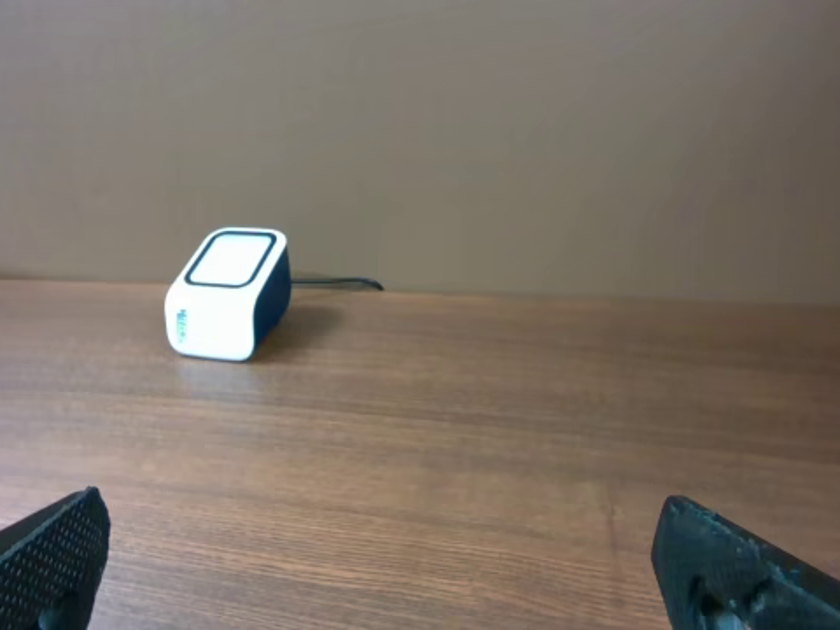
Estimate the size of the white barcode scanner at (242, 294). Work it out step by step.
Real span ≈ 11.2 cm
Opposite edges: (167, 294), (289, 294)
Span in the image = 289 - 167 = 122 px
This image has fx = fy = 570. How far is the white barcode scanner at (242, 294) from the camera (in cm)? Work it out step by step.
Depth = focal length × real span / span in the image = 570 × 11.2 / 122 = 52.3 cm
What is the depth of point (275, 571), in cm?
30.7
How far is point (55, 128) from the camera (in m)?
0.627
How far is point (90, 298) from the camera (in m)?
0.662
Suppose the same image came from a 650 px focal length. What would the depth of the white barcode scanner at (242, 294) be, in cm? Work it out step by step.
Depth = focal length × real span / span in the image = 650 × 11.2 / 122 = 59.7 cm
